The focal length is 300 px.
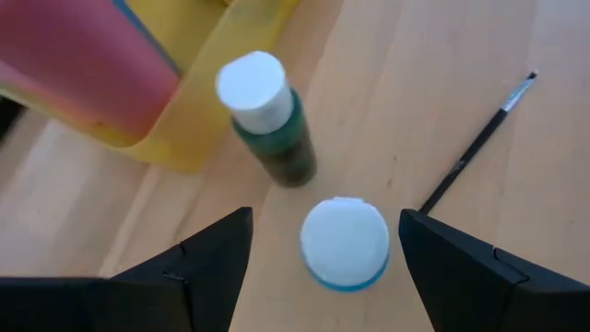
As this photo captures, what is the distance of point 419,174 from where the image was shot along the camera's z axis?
19.1 centimetres

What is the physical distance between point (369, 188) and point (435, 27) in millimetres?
139

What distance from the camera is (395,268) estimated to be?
175 mm

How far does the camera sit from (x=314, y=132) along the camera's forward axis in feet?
0.70

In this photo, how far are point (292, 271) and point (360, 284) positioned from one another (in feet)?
0.34

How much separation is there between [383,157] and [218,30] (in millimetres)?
127

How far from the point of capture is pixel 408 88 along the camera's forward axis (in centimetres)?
21.2

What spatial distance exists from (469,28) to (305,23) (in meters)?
0.13

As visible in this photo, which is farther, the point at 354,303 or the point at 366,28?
the point at 366,28

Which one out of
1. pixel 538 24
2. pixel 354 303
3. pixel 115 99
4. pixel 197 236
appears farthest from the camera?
pixel 538 24

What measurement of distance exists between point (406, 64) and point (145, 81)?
0.575 feet

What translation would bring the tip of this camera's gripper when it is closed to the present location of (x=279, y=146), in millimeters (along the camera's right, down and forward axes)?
(-18, -30, 29)

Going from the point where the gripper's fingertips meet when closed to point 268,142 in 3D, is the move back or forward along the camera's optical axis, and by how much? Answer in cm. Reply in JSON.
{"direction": "forward", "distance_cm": 2.4}

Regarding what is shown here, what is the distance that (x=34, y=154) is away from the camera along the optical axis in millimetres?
246

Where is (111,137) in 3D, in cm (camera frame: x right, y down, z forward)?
(-10.6, -1.8, 16.8)

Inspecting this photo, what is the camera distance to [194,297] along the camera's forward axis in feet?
0.20

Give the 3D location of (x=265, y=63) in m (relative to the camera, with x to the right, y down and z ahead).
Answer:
(-0.012, -0.041, 0.117)

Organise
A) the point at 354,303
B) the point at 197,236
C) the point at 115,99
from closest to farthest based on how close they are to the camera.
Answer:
1. the point at 197,236
2. the point at 115,99
3. the point at 354,303

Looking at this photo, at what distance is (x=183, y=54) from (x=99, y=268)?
180 millimetres

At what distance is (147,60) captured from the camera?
0.506ft

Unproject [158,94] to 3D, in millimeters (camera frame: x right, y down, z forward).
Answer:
(-77, -41, 164)

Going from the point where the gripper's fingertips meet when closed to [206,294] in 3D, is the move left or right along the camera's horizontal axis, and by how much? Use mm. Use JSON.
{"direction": "left", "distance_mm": 31}

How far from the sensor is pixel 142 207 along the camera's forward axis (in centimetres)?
21.5

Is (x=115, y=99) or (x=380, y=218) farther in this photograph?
(x=115, y=99)

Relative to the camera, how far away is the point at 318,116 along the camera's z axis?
0.710 feet

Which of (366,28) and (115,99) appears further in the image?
(366,28)

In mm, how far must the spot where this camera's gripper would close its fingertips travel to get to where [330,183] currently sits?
90
